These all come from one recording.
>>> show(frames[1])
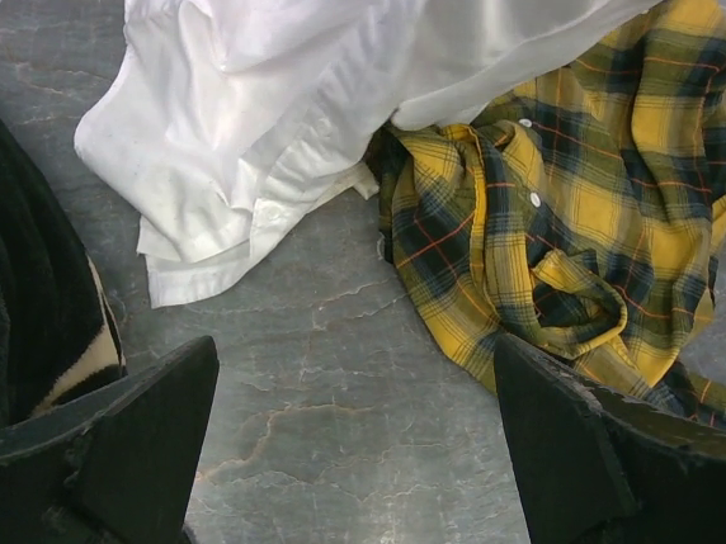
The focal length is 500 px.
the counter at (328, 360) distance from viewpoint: 392 mm
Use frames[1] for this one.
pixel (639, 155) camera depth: 492 mm
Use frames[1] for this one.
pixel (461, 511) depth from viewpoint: 381 mm
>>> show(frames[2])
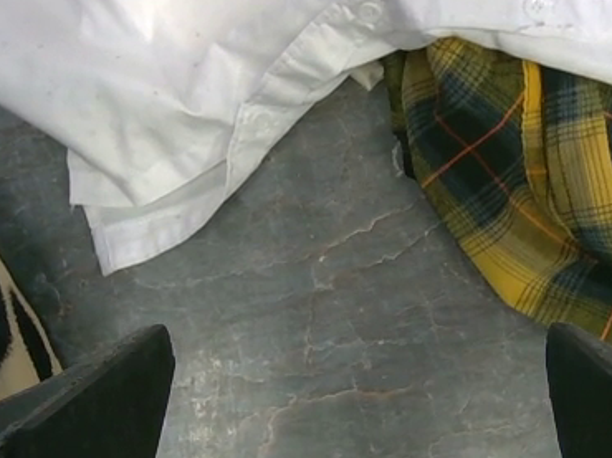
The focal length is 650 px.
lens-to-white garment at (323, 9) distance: 311 mm
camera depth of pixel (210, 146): 356 mm
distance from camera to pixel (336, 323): 368 mm
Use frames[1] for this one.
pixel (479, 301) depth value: 388 mm
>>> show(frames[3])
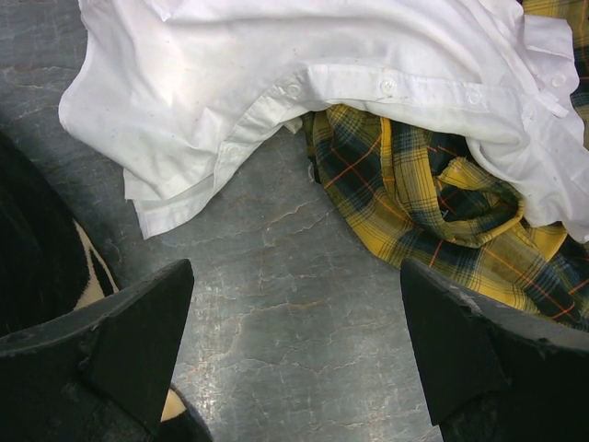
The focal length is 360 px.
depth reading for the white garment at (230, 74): 356 mm
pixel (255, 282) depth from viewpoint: 359 mm
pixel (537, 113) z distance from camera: 333 mm
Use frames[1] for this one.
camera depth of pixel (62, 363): 258 mm
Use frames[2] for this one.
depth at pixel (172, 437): 357 mm
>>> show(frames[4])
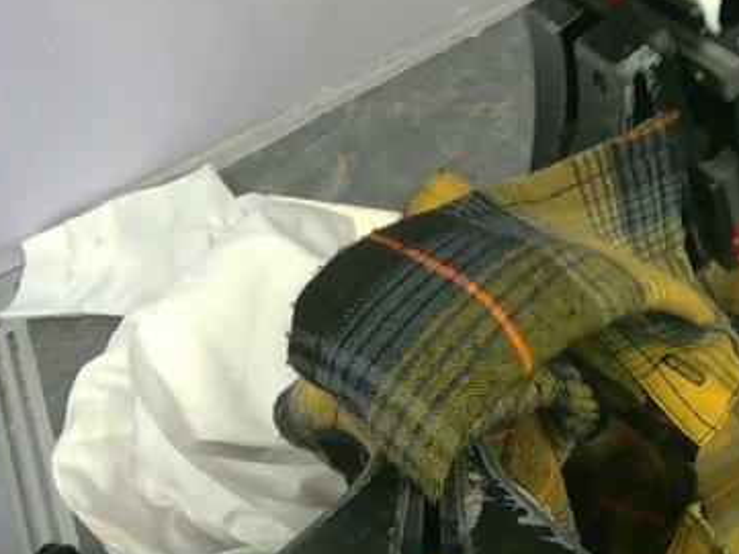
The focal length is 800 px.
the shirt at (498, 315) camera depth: 117 mm
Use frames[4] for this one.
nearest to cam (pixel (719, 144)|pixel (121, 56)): pixel (719, 144)
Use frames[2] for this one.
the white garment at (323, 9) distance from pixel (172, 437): 238 mm
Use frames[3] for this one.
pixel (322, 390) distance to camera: 349 mm
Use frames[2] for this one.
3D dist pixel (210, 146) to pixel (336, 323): 120 mm
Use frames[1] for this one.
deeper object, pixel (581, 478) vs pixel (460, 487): pixel (460, 487)
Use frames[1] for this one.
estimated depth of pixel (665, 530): 65 mm
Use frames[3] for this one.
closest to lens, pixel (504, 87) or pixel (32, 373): pixel (32, 373)
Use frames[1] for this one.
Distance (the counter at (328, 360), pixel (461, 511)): 157 mm
